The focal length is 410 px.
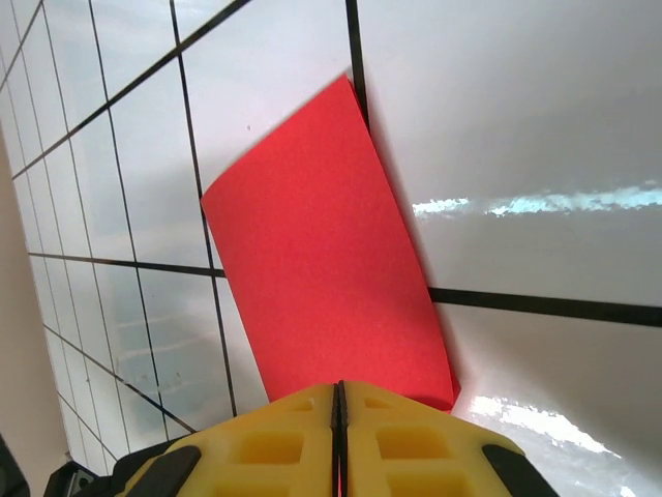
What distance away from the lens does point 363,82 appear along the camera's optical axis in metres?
0.112

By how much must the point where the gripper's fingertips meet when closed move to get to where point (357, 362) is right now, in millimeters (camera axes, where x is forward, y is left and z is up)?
(38, -7, -1)

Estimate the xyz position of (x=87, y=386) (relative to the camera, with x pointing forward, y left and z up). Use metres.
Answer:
(0.432, 0.260, -0.143)

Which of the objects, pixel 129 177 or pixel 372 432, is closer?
pixel 372 432

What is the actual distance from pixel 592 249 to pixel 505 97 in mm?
36

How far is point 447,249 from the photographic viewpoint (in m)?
0.103

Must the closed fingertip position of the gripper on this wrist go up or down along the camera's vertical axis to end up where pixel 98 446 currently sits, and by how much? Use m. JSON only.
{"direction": "down", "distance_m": 0.180}

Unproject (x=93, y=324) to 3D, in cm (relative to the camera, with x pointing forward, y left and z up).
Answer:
(36.8, 21.5, -6.5)

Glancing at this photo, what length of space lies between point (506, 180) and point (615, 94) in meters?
0.025

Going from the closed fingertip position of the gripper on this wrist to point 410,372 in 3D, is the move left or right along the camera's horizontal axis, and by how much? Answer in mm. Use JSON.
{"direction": "right", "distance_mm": 21}

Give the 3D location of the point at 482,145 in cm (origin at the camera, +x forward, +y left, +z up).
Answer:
(9.2, -3.4, 2.4)

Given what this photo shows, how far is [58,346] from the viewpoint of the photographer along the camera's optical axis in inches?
20.19

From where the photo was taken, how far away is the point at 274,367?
0.546 feet

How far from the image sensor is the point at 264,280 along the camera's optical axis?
16.1 centimetres

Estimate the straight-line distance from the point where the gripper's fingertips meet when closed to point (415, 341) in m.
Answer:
0.031

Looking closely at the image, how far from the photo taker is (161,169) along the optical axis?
0.210 m

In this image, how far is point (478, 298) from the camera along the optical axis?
100 mm

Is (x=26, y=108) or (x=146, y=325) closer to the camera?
(x=146, y=325)

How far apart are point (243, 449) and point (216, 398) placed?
15.9cm

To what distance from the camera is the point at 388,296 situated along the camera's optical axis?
11.7 centimetres

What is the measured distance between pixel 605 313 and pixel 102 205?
306 mm

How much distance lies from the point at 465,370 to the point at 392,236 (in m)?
0.040

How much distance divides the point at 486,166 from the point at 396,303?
0.146ft

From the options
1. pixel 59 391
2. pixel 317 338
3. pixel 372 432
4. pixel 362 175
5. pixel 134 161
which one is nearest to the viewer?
pixel 372 432

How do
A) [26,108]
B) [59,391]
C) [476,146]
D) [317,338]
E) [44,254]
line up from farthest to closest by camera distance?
1. [59,391]
2. [44,254]
3. [26,108]
4. [317,338]
5. [476,146]

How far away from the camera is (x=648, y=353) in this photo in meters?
0.077

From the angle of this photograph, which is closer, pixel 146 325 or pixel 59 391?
pixel 146 325
